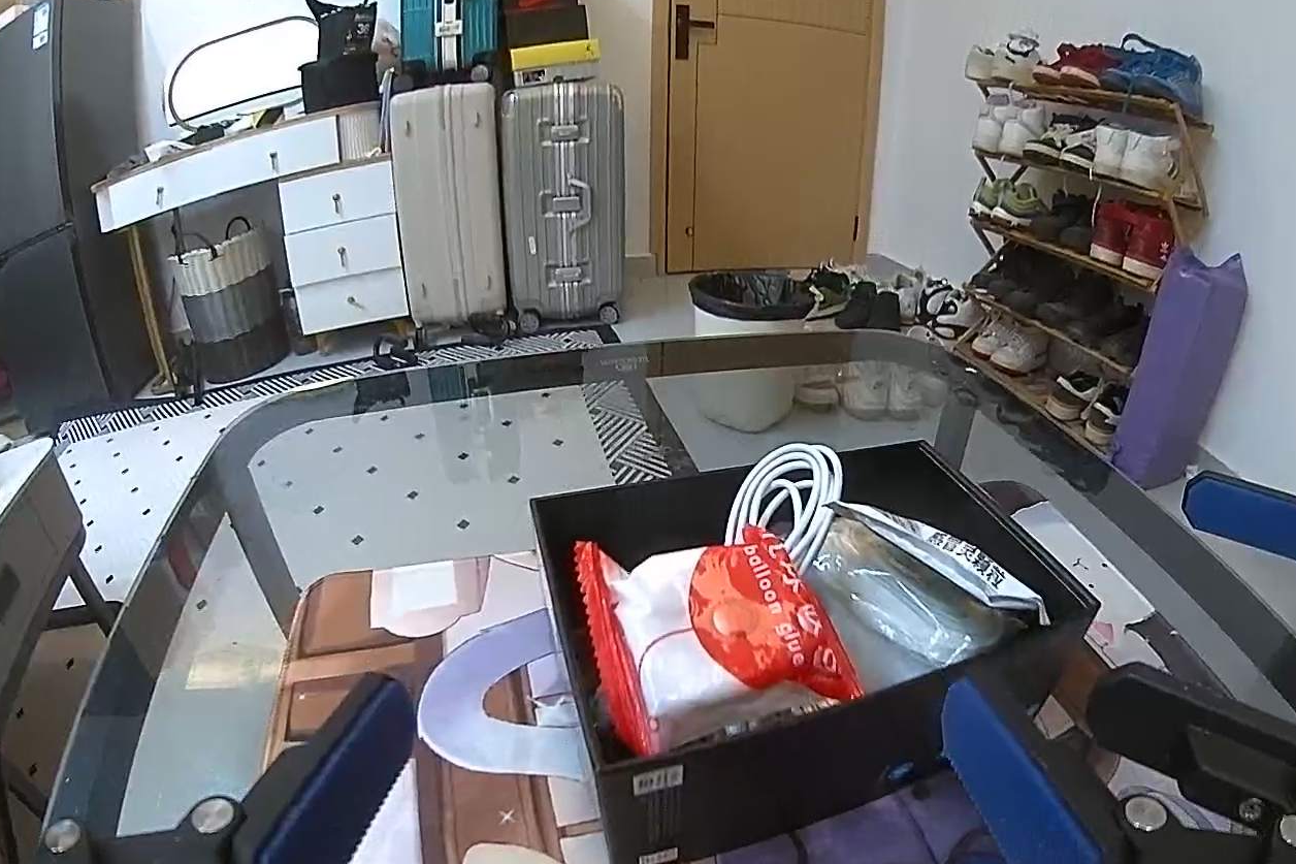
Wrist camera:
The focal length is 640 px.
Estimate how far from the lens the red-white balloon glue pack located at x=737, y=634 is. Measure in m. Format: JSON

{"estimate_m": 0.16}

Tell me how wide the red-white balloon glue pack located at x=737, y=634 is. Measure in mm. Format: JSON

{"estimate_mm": 59}

